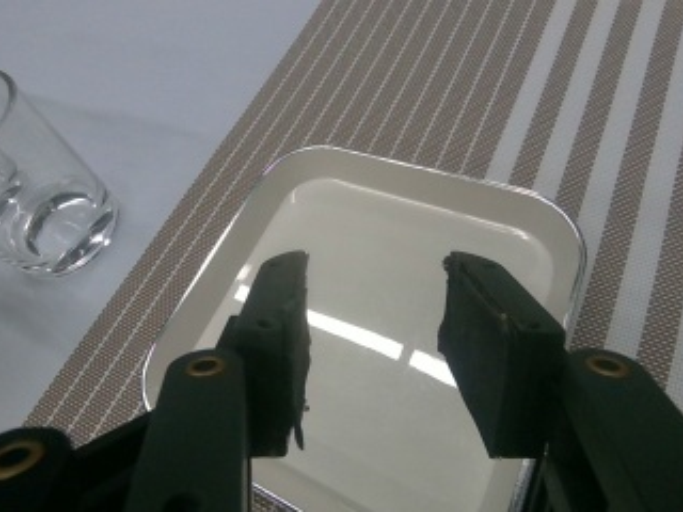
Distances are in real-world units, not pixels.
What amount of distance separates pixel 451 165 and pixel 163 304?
0.161 meters

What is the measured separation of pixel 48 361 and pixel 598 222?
0.881ft

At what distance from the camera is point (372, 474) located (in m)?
0.174

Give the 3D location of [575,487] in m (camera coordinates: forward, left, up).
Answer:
(0.065, -0.033, -0.033)

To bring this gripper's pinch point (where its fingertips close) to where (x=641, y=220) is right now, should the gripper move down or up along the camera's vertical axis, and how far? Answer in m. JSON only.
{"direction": "up", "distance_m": 0.022}

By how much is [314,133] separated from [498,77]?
0.352 ft

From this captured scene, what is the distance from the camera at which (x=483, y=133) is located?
0.243m

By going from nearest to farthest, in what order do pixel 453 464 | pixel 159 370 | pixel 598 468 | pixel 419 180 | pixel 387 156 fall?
pixel 598 468
pixel 453 464
pixel 159 370
pixel 419 180
pixel 387 156

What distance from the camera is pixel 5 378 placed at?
226 millimetres

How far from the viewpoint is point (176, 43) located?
13.31 inches

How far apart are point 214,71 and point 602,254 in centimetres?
26.0

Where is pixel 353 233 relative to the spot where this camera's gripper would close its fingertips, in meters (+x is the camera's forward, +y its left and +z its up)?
(0.115, 0.002, 0.018)

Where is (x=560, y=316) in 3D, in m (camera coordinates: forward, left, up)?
(0.183, -0.086, -0.024)

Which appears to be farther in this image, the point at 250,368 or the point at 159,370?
the point at 159,370

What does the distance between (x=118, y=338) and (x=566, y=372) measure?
0.693 feet

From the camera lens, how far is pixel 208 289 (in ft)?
0.722

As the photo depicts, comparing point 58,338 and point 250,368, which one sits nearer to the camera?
point 250,368

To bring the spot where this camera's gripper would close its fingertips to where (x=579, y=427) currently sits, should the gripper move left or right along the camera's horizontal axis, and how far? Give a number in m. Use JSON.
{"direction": "right", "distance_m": 0.026}

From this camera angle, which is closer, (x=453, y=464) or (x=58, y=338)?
(x=453, y=464)

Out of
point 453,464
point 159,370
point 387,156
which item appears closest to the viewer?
point 453,464

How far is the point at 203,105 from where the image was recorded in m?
0.298

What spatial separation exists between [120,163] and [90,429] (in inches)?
6.32

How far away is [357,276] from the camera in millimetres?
216

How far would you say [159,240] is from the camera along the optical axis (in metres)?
0.250

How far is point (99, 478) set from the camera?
62mm

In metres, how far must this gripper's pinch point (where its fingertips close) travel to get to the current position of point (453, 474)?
0.098

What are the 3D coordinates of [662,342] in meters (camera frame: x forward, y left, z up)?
(0.178, -0.123, -0.033)
